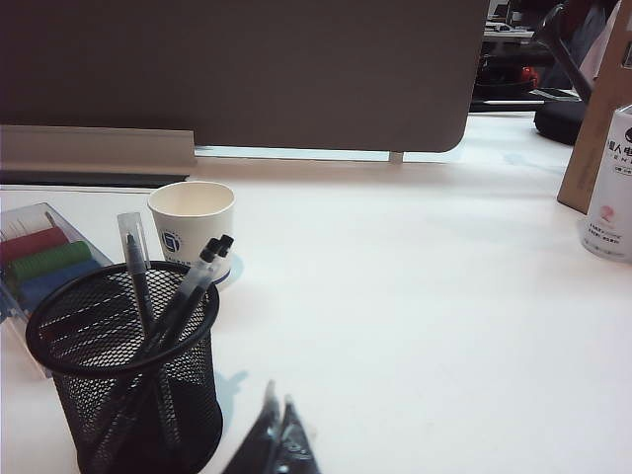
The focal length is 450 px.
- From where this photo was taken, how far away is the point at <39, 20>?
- It's about 61.1 cm away.
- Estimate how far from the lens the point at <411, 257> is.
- That's 47.8 cm.
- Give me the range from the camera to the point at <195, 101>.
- Its depth is about 67.3 cm.
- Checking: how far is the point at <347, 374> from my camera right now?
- The point at <347, 374> sits about 32.6 cm away.
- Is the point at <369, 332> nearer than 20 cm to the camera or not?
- No.
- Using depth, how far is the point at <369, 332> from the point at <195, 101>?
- I'd say 47.3 cm.
